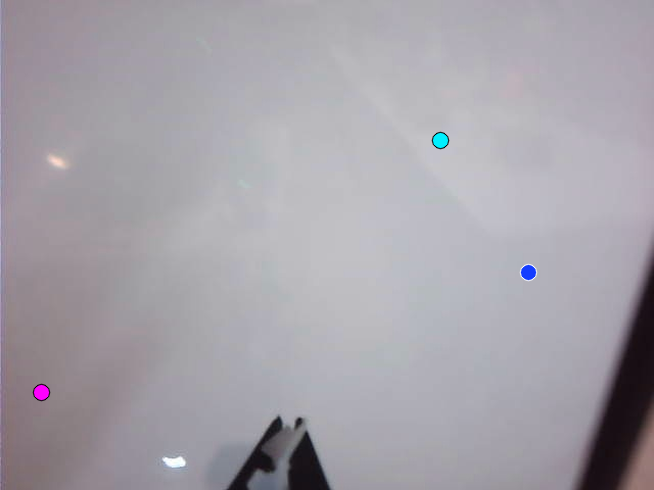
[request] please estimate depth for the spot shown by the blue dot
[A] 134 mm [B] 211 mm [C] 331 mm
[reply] [C]
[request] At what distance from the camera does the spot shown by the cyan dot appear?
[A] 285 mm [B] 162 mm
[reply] [A]
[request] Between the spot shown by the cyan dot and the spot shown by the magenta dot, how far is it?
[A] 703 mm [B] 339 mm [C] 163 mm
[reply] [B]
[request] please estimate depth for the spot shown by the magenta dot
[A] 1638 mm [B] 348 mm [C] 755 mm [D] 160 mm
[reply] [B]
